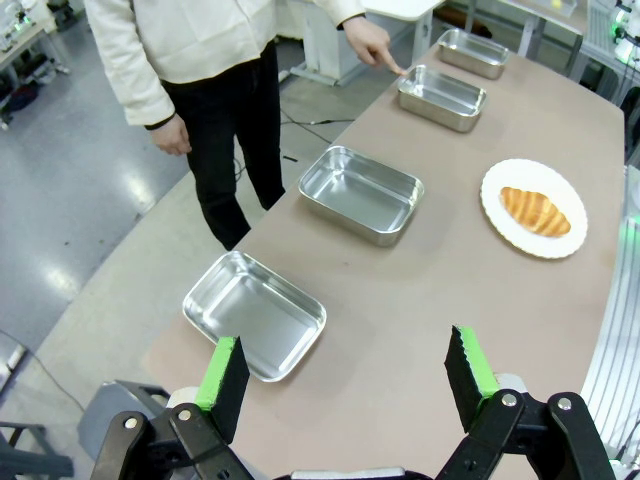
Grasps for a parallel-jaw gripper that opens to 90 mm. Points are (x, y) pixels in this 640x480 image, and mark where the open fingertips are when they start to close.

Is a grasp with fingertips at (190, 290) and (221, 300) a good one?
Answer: Yes

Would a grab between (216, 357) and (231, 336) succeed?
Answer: Yes

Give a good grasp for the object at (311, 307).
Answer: [[253, 289], [278, 265]]

